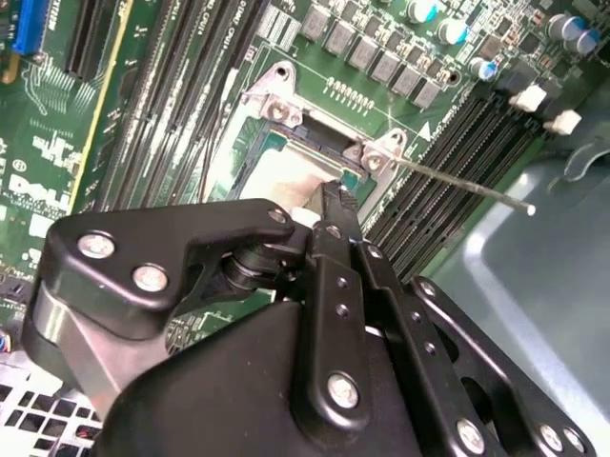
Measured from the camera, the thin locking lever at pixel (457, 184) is 5 in away.
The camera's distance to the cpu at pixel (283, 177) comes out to 6 in.
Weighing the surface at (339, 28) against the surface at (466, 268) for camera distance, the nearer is the surface at (339, 28).
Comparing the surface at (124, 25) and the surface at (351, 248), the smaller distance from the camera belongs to the surface at (124, 25).
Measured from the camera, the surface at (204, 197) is 7 in away.
